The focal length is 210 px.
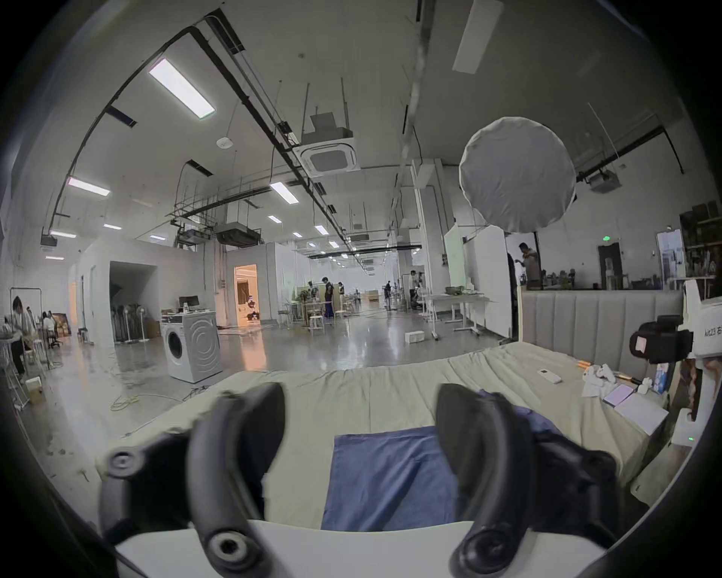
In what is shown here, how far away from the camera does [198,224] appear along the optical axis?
5.754 m

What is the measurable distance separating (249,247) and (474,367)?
8.287 m

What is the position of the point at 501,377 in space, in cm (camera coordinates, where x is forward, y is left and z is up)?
(79.5, -64.2, -40.4)

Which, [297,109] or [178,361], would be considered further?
[297,109]

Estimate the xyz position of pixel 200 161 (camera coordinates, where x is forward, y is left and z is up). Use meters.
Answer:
(4.525, 4.860, 3.884)

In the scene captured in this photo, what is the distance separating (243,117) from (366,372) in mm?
5881

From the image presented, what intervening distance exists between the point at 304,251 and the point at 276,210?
212.8 cm

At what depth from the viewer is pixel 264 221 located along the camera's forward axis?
788.4cm

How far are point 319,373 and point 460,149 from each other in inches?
290.74

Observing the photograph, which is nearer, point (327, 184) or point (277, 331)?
point (277, 331)

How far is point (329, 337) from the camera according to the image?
468.4 centimetres

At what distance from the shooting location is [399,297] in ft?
25.651

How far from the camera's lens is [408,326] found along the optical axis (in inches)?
199.92

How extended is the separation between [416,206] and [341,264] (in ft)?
11.884

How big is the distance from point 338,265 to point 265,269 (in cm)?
275.6

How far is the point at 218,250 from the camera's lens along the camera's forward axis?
6973 mm

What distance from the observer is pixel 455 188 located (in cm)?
638.2

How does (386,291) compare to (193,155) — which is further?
(386,291)

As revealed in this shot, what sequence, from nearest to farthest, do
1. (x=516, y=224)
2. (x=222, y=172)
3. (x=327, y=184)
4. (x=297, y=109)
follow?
(x=516, y=224), (x=297, y=109), (x=222, y=172), (x=327, y=184)

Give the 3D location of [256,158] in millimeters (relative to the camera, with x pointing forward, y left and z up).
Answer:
(5101, 3117, 3916)

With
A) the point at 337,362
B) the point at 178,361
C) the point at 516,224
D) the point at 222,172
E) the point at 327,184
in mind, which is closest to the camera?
the point at 516,224

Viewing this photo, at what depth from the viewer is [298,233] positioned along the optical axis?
8.294m

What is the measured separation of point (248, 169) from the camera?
5.545 meters
